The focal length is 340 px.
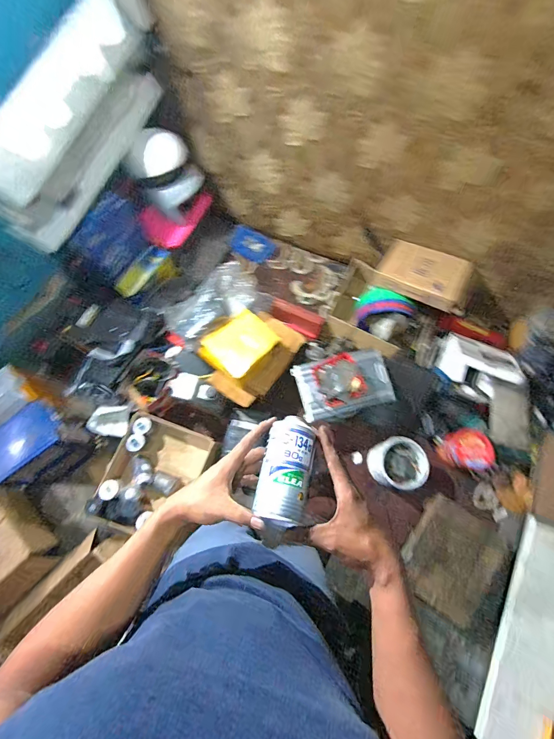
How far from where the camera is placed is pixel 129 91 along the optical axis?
113.2 centimetres

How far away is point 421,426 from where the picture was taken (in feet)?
4.59

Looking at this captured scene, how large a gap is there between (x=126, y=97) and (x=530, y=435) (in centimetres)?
191.8

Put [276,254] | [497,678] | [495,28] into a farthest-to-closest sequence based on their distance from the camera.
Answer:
1. [276,254]
2. [497,678]
3. [495,28]

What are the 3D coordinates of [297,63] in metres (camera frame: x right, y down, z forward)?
(0.066, -0.963, 1.053)

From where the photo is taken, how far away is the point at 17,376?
1341 mm

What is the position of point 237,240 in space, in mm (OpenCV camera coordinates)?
(-195, -633, 1646)

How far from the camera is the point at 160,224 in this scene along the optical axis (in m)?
1.43

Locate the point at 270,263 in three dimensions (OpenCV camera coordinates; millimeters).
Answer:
(-34, -537, 1691)

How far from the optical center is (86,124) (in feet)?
3.43

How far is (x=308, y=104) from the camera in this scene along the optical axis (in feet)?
3.82

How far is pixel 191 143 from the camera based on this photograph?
1.34 meters

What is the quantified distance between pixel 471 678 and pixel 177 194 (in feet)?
6.93

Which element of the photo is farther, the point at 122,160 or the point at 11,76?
the point at 122,160

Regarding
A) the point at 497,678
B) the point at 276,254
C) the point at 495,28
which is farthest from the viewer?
the point at 276,254

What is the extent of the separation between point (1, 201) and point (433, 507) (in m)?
1.75

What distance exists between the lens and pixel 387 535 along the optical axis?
1.32 meters

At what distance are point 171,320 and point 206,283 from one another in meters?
0.20

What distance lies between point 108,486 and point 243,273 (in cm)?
109.8

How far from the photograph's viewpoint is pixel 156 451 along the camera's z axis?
4.479ft

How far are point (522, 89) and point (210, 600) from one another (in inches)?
55.30

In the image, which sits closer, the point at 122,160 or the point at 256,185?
the point at 122,160

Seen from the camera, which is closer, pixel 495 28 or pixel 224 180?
pixel 495 28
